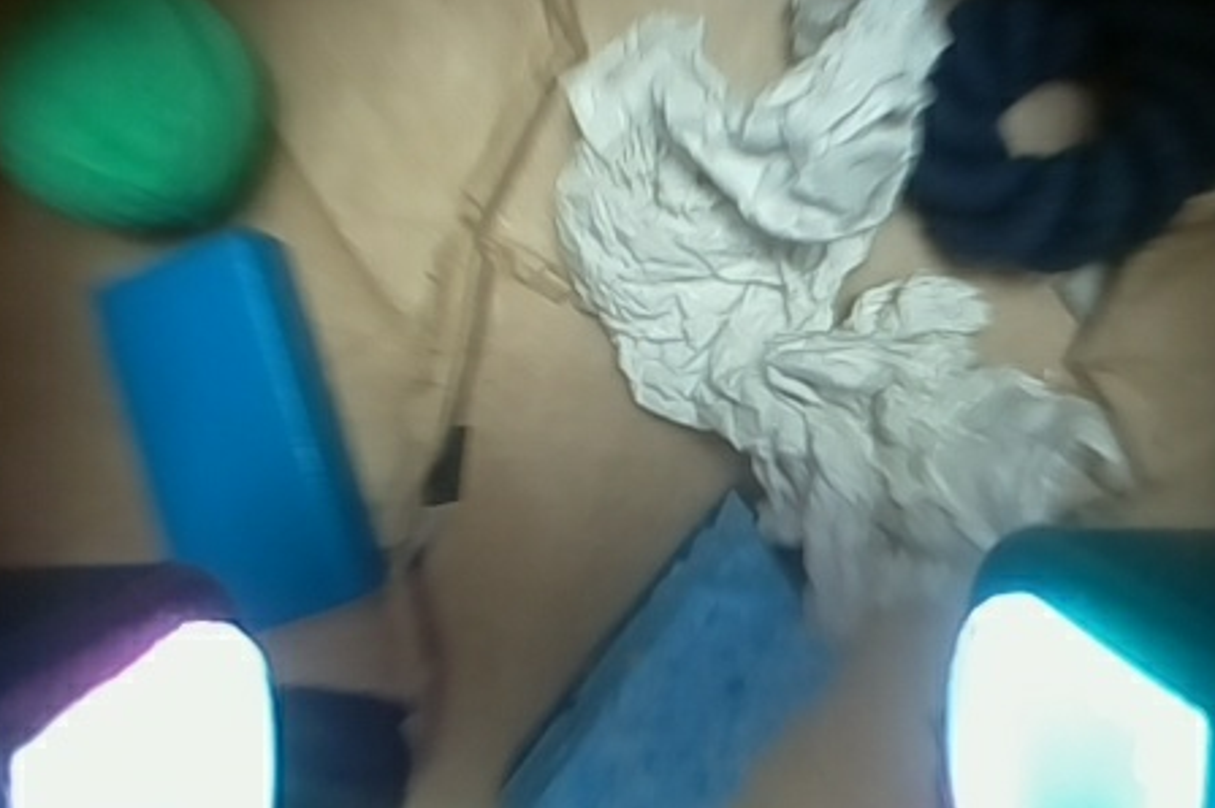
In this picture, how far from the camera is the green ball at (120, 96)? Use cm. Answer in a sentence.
From the viewpoint of this photo, the green ball at (120, 96) is 12.5 cm away.
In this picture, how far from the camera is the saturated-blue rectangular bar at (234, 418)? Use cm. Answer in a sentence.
From the viewpoint of this photo, the saturated-blue rectangular bar at (234, 418) is 14.0 cm away.
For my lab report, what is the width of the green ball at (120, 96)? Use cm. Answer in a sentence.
The true width of the green ball at (120, 96) is 4.0 cm.
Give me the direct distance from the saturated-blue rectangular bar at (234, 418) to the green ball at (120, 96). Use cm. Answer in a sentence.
In the real scene, the saturated-blue rectangular bar at (234, 418) and the green ball at (120, 96) are separated by 5.1 cm, point to point.
